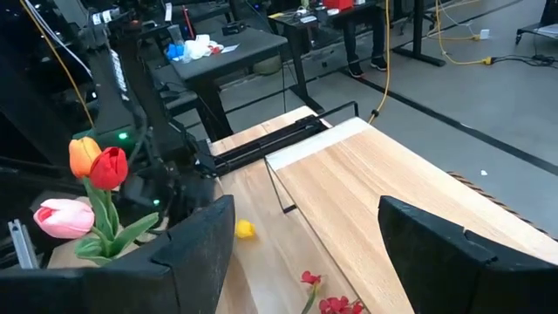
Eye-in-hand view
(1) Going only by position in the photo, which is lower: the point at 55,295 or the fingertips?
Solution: the point at 55,295
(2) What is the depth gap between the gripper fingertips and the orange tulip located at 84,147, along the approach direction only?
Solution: 7.4 in
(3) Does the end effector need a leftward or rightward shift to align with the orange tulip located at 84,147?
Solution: left
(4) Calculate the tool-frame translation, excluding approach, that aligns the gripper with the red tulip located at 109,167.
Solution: 7.2 in to the left / 1.9 in down
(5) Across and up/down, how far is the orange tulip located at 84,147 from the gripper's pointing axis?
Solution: 8.9 in to the left / 1.6 in down
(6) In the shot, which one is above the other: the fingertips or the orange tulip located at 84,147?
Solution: the orange tulip located at 84,147
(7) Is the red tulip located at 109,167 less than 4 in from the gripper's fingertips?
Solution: no
